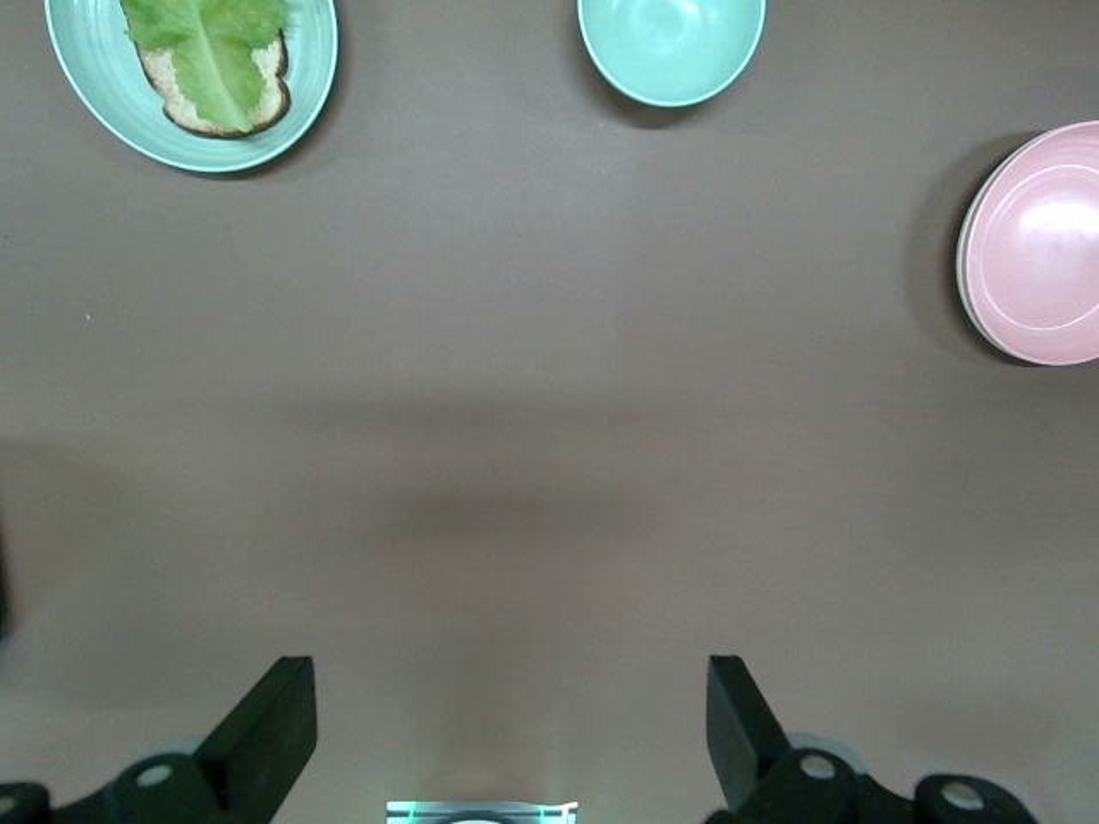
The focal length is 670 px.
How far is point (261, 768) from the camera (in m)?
0.12
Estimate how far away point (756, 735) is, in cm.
11.5
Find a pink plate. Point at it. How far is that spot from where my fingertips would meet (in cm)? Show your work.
Where the fingertips would meet: pixel (513, 671), depth ≈ 16.4 cm
Pink plate: pixel (1027, 282), depth ≈ 57.3 cm
Forward = object depth - fingertip depth = 57.3 - 16.4 = 40.9 cm
Right of the fingertips ≈ 42.2 cm
Down from the fingertips ≈ -18.2 cm
Total distance = √(forward² + right² + down²) = √(40.9² + 42.2² + (-18.2)²) = 61.5 cm
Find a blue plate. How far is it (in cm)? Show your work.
Position in the image: (670, 52)
Edges: (589, 53), (752, 53)
Span in the image = 752 - 589 = 163 px
Actual span ≈ 11.7 cm
Depth = focal length · actual span / span in the image = 670 · 11.7 / 163 = 48.1 cm
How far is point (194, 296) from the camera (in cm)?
54.2
